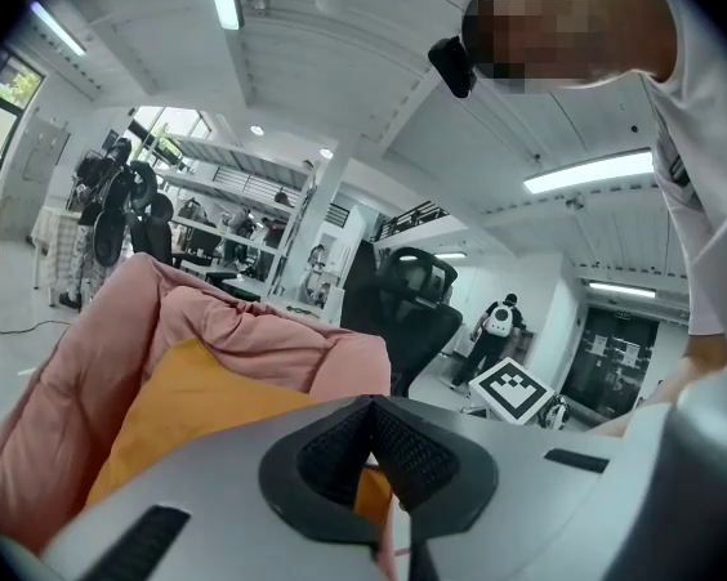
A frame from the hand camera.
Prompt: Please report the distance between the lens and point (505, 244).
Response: I'd say 3.1 metres.

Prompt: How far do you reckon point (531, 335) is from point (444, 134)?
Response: I get 3.2 metres.

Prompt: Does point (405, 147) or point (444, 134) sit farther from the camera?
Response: Point (405, 147) is the farther one.

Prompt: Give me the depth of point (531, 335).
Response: Close to 2.5 metres.

